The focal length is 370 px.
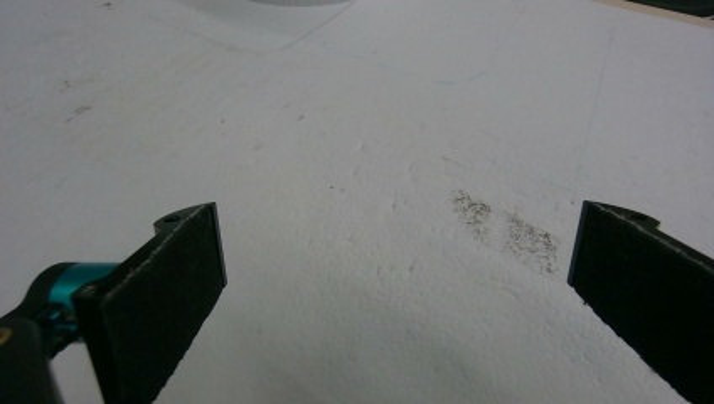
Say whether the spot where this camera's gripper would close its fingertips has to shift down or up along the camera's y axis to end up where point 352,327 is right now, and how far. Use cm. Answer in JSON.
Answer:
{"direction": "down", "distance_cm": 4.0}

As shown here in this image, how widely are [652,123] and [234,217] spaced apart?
0.240 meters

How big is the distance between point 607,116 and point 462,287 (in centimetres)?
15.4

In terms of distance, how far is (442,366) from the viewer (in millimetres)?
126

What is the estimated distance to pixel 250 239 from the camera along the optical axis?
0.157m

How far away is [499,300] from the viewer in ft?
0.466

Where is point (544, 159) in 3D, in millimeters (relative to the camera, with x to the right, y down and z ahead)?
(99, -22, 193)

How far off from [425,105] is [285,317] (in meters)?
0.148

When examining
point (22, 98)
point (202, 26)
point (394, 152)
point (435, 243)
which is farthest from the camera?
point (202, 26)

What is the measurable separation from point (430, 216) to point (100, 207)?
0.150 meters

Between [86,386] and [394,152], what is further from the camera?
[394,152]

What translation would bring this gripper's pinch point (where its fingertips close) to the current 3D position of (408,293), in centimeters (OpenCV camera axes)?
(1.1, 3.0, 3.1)

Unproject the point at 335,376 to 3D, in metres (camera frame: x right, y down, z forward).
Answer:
(-0.007, 0.059, 0.123)

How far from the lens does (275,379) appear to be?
12.2 cm

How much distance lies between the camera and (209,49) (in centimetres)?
25.5

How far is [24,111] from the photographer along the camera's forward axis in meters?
0.207

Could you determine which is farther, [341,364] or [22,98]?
[22,98]

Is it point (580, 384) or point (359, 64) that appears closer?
point (580, 384)

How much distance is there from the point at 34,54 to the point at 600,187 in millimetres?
356

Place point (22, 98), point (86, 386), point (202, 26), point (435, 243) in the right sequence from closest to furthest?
point (86, 386) → point (435, 243) → point (22, 98) → point (202, 26)

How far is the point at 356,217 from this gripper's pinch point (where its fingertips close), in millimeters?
54

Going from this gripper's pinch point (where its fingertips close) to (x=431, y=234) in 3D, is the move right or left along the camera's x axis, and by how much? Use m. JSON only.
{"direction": "right", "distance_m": 0.024}

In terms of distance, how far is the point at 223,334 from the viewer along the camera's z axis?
0.131 meters

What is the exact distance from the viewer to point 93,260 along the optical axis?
0.487ft

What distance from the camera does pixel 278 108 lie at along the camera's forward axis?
21.4 centimetres

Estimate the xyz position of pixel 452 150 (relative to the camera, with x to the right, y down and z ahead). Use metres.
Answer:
(0.051, -0.027, 0.195)
